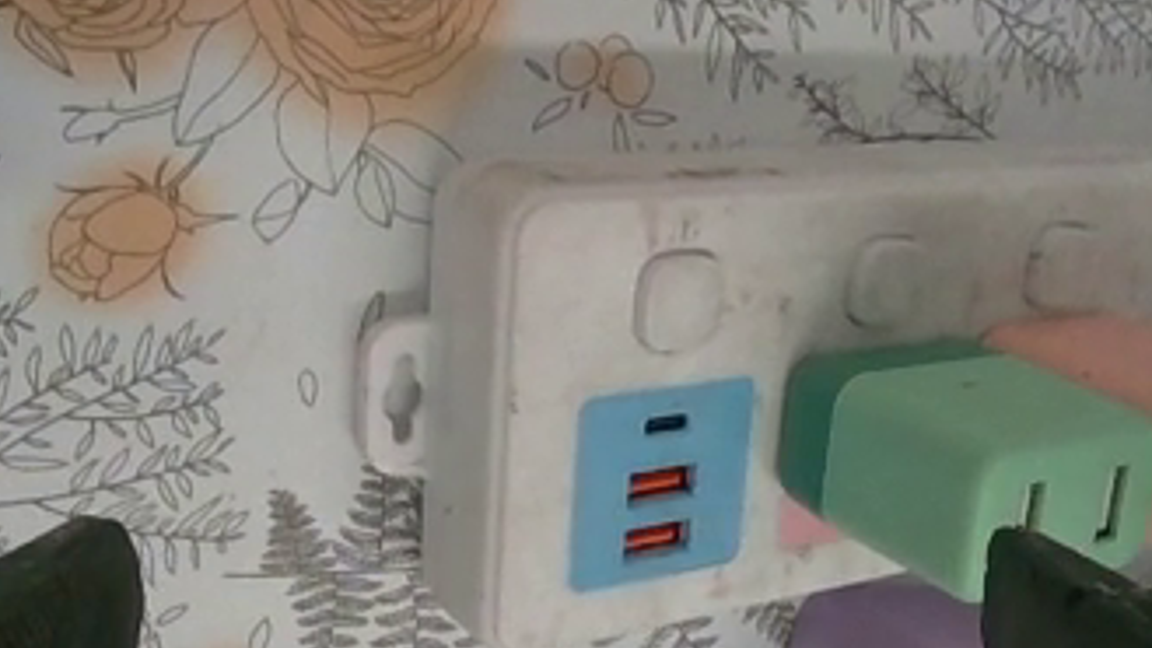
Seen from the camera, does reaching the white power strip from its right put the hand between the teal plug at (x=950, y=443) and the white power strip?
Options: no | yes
yes
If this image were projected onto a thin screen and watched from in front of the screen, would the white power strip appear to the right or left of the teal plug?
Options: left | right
left
